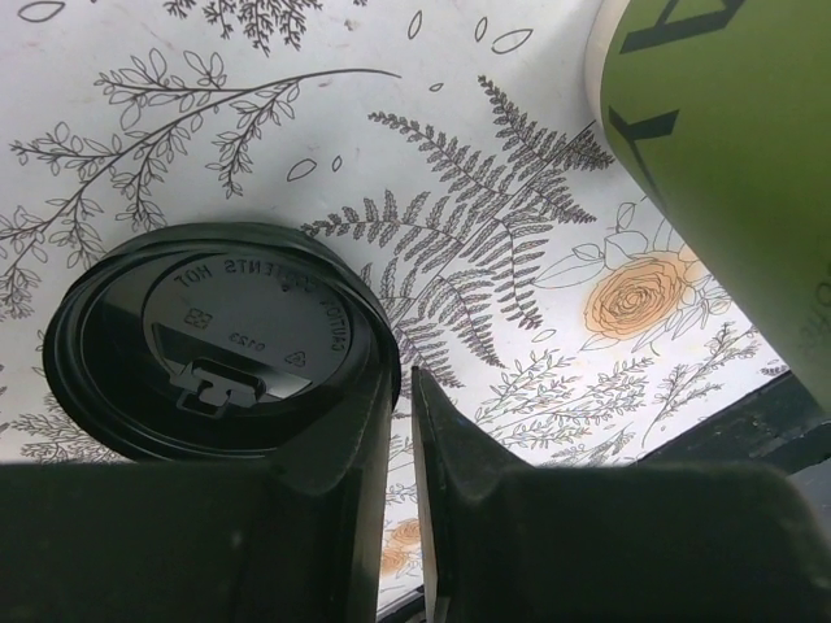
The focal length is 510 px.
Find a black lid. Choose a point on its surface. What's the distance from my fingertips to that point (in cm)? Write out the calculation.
Where the fingertips would meet: pixel (400, 377), depth ≈ 14.9 cm
Black lid: pixel (205, 340), depth ≈ 15.6 cm
Ahead = object depth − fingertip depth = 15.6 − 14.9 = 0.7 cm
Right of the fingertips ≈ -6.0 cm
Down from the fingertips ≈ -1.0 cm
Straight-line distance = √(ahead² + right² + down²) = √(0.7² + (-6.0)² + (-1.0)²) = 6.1 cm
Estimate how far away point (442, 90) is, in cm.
12.4
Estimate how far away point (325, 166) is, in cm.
13.1
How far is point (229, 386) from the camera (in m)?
0.16
